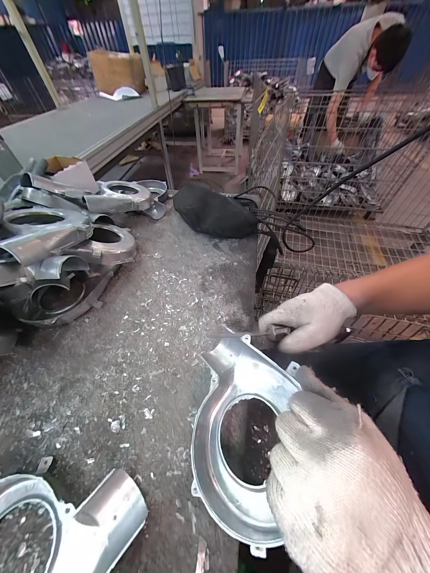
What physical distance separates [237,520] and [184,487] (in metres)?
0.07

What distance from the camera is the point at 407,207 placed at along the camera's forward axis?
1359mm

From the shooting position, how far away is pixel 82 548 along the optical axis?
20.3 cm

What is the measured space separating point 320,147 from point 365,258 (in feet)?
2.56

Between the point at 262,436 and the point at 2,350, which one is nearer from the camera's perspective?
the point at 2,350

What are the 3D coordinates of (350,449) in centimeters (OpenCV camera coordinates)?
(9.6, 11.5, 13.9)

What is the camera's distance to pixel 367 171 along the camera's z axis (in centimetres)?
140.3

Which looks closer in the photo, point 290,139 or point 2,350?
point 2,350

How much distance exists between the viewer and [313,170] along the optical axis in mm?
1509

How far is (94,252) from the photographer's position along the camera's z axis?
384 millimetres

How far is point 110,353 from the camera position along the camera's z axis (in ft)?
1.11

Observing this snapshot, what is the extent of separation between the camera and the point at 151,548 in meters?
0.20

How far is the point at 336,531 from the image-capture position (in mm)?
123

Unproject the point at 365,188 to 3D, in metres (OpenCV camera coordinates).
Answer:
(1.114, -0.728, 1.452)

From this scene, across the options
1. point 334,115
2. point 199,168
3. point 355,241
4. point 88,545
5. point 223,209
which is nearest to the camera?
point 88,545

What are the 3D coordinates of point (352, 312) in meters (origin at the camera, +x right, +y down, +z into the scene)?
(0.202, 0.039, 0.287)

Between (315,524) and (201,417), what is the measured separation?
0.15 metres

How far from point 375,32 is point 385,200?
39.36 inches

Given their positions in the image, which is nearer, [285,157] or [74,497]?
[74,497]

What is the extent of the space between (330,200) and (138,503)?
186.9 centimetres

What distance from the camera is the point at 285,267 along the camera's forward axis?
82.7cm

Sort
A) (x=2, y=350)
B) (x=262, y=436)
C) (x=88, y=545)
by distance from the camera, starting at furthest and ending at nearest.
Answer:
(x=262, y=436) → (x=2, y=350) → (x=88, y=545)

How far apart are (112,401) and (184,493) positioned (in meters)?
0.15
